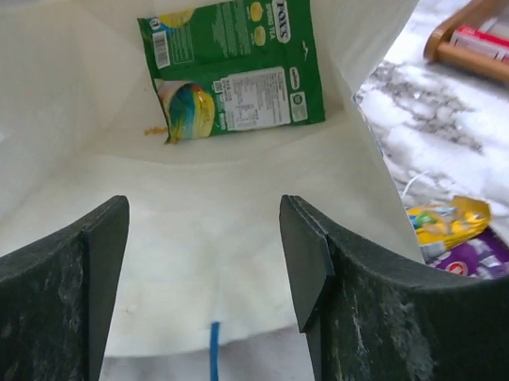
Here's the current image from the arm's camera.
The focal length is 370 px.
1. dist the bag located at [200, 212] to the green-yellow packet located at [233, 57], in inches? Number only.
6.0
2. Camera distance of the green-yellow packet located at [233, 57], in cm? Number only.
36.0
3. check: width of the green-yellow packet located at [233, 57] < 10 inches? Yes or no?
Yes
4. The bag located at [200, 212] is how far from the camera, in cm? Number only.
33.7
